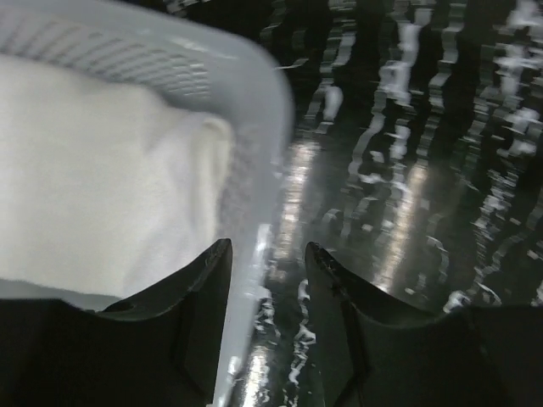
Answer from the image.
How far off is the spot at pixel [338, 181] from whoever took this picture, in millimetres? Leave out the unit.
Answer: 299
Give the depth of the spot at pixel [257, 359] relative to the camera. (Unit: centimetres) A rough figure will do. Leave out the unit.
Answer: 35
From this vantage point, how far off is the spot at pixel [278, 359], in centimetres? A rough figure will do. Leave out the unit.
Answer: 35
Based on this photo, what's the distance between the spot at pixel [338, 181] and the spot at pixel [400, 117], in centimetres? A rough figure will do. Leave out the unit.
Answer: 8
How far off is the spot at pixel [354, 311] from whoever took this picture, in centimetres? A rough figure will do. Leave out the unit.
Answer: 7
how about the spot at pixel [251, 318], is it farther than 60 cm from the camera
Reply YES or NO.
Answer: NO
